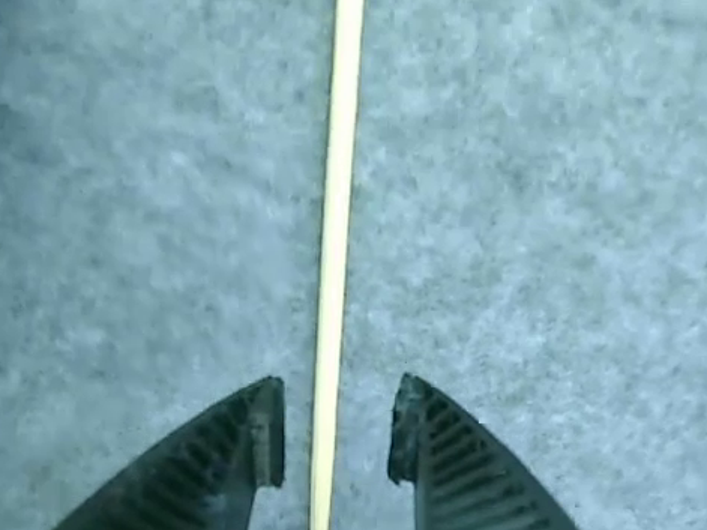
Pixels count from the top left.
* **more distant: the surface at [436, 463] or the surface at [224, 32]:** surface at [224, 32]
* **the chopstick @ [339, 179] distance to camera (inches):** 6.1
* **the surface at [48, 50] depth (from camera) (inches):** 5.8
